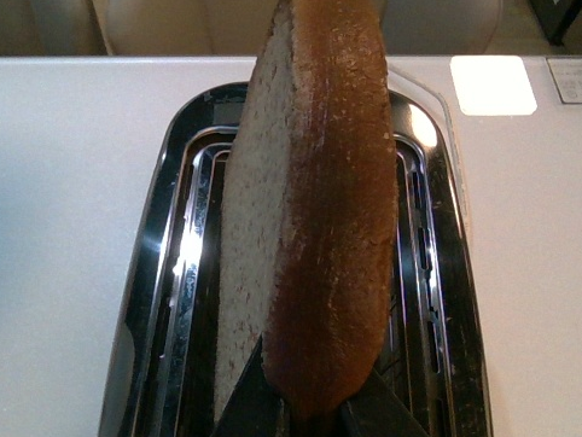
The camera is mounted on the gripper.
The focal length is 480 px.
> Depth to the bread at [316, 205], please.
7.2 cm
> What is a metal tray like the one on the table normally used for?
Holding or serving food
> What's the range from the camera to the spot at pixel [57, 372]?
37.2 cm
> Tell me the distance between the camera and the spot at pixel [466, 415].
18.7 cm
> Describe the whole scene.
A piece of bread with a brown crust and a pale cut side is held by dark gripper fingers above a shiny metal tray. The tray rests on a light-coloured table, with a small white square near the top right. Beyond the table's far edge are some brownish shapes that are hard to make out.
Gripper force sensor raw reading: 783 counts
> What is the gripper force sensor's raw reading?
783 counts
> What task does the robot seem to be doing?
It seems to be picking up a piece of bread from a tray or placing it there.
